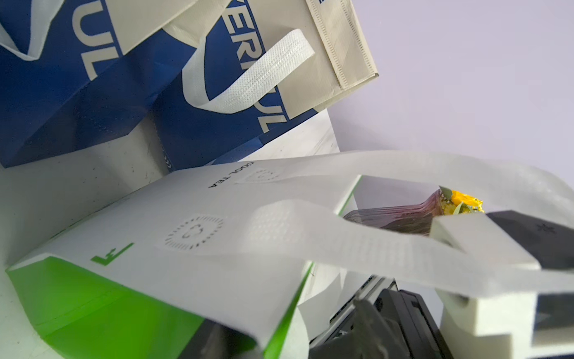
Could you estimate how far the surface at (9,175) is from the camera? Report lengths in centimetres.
Approx. 25.3 cm
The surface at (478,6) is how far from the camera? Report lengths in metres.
Approx. 0.564 m
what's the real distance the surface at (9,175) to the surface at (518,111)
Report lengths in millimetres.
Approx. 795 mm
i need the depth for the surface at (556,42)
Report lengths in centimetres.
Approx. 50.2 cm
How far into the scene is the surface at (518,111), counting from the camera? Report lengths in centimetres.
Approx. 55.5 cm
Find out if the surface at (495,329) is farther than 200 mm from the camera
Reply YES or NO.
NO
